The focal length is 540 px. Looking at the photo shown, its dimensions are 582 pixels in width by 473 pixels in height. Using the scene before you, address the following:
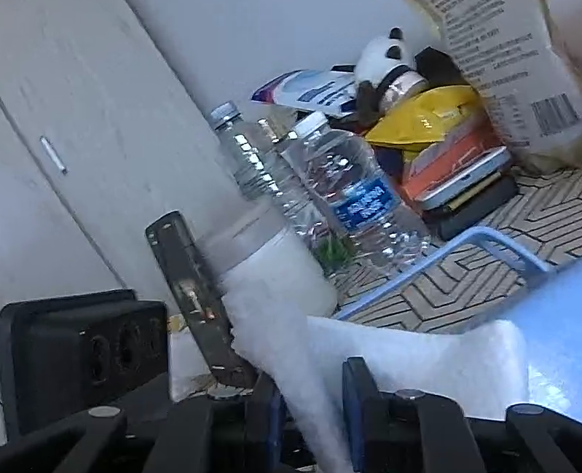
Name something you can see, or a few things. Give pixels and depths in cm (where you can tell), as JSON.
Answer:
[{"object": "white cloth", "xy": [414, 352]}, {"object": "white cabinet", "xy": [20, 159], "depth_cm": 98.8}]

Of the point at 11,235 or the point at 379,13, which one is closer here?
the point at 379,13

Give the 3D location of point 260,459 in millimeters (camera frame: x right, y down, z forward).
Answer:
(-6, 41, 93)

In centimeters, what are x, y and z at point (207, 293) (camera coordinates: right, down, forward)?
(-6.9, 4.6, 44.1)

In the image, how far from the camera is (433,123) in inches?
19.19

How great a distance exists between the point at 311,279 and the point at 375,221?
0.244 ft

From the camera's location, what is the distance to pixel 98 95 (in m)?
1.078

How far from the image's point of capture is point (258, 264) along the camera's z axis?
44.2cm

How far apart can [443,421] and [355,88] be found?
57.9 centimetres

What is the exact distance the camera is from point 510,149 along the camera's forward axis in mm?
452

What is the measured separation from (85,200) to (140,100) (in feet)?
0.821

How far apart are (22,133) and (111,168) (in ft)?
0.666

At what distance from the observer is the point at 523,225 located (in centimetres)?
39.0

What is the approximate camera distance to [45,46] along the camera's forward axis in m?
1.024

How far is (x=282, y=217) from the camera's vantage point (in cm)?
46.6

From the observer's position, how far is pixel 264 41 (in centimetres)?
87.5

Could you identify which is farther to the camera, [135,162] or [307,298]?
[135,162]

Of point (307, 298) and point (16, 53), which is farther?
point (16, 53)
